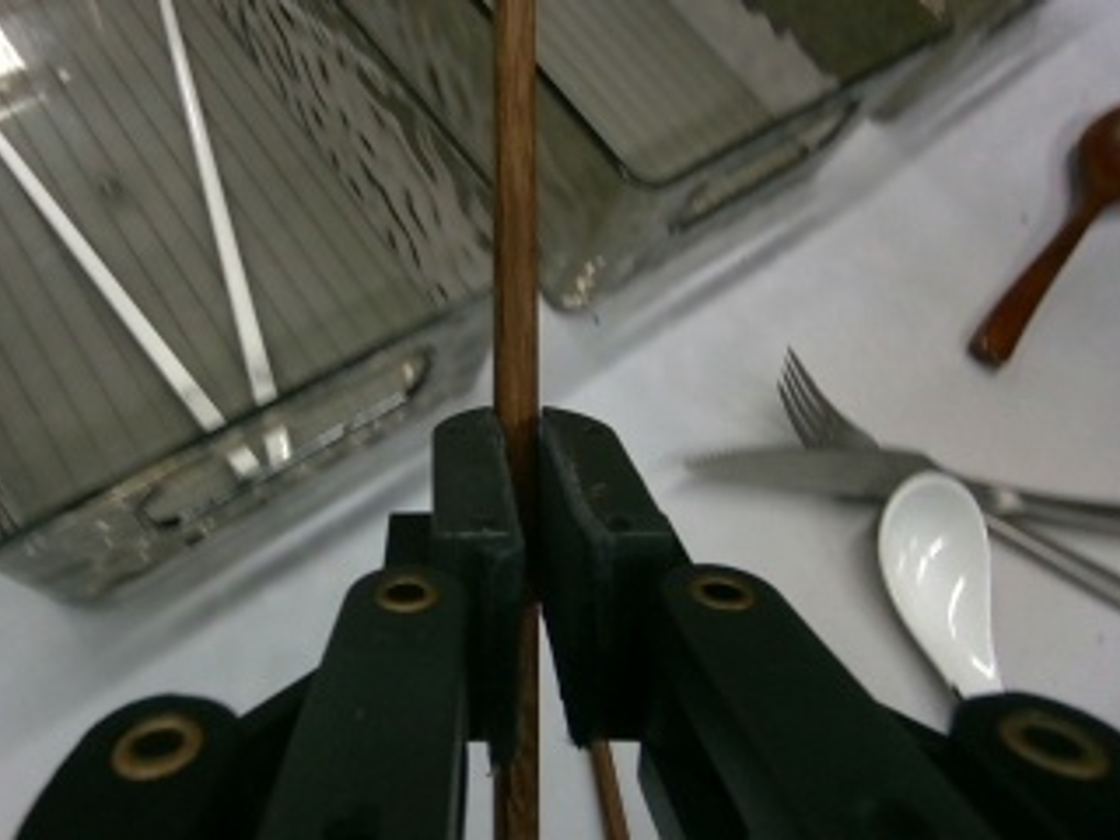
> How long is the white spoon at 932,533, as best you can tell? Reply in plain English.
Roughly 0.06 metres at its longest.
